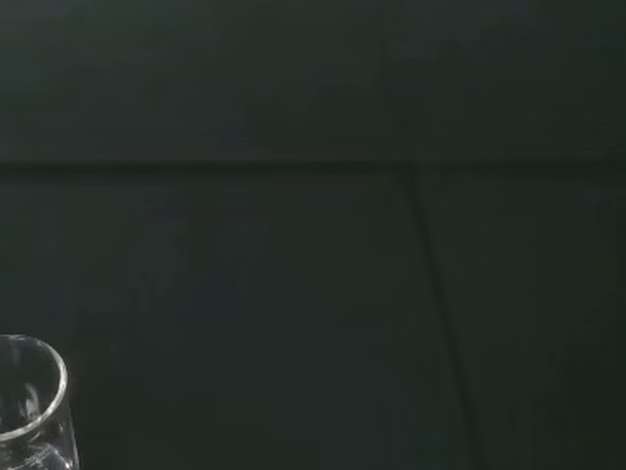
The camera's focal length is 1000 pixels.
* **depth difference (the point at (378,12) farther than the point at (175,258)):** 27.2 cm
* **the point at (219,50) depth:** 92.2 cm
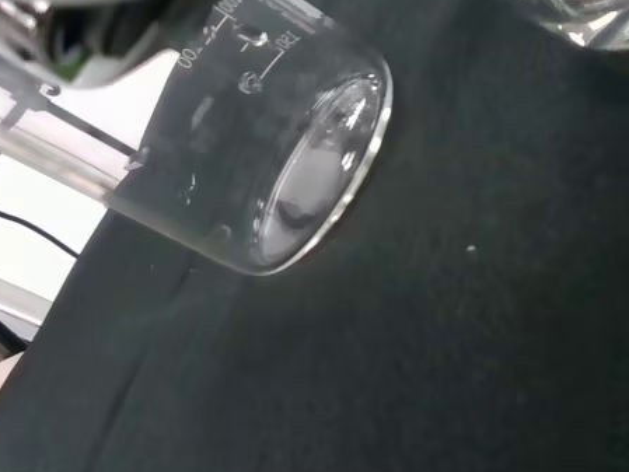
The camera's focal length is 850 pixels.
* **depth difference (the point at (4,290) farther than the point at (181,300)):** 205.7 cm
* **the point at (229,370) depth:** 19.5 cm
